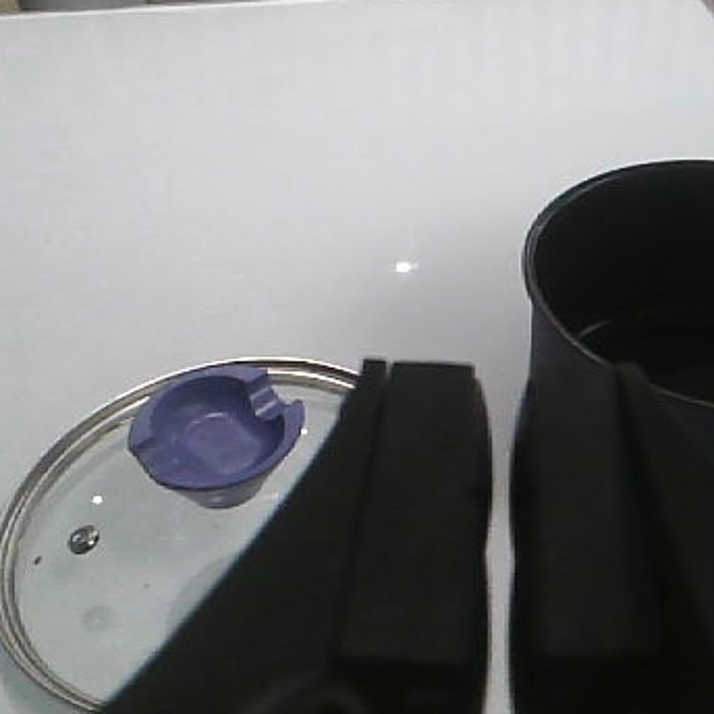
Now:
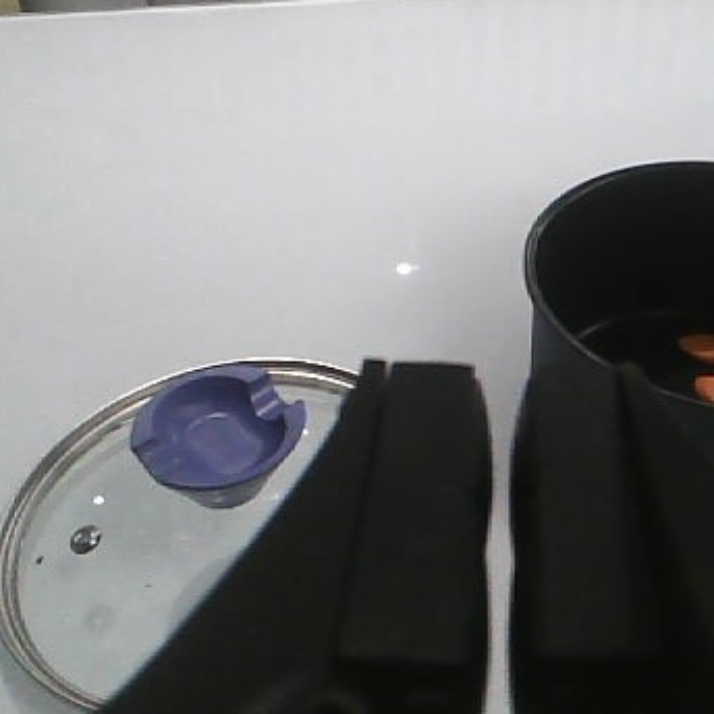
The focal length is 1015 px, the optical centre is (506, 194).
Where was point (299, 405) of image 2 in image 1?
[298, 405]
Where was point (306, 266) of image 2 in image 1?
[304, 265]
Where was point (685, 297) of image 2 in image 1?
[685, 297]
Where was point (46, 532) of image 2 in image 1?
[45, 532]
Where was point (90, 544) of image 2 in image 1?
[88, 545]
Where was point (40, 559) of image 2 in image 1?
[38, 559]
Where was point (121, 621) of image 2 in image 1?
[119, 621]
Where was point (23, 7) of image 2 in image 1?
[22, 5]
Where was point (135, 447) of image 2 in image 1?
[133, 447]
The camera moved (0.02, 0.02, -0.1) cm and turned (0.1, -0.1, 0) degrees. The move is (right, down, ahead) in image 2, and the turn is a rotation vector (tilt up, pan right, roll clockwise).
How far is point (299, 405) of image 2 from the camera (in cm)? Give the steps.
In image 1: (298, 405)
Lens distortion: small
With the camera's turn undone = (298, 405) rotated by (-0.1, 0.1, 0) degrees = (300, 407)
Disparity in y = 407 − 405 = 2 px, too small to triangulate
Depth by eye ≈ 38.2 cm
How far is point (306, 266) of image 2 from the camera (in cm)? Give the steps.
In image 1: (304, 265)
Lens distortion: small
With the camera's turn undone = (304, 265) rotated by (-0.1, 0.1, 0) degrees = (306, 267)
Disparity in y = 267 − 266 = 1 px, too small to triangulate
Depth by eye ≈ 55.3 cm
